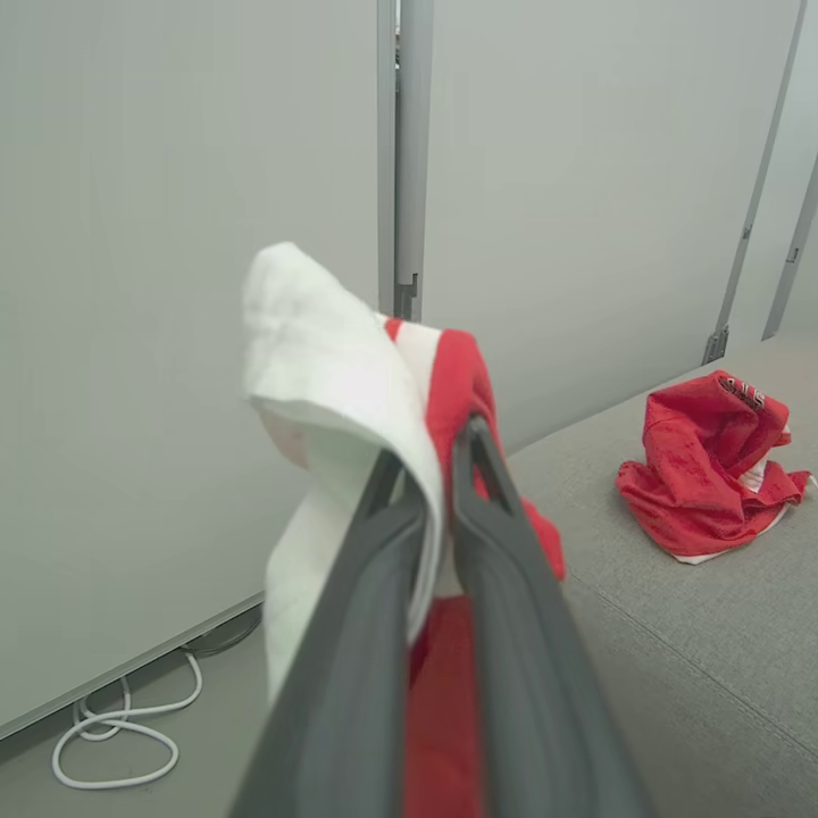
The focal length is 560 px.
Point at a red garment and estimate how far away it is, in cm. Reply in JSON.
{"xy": [712, 422], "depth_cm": 51.8}
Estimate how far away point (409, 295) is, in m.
0.78
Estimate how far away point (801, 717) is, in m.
0.37
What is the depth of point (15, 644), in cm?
57.6
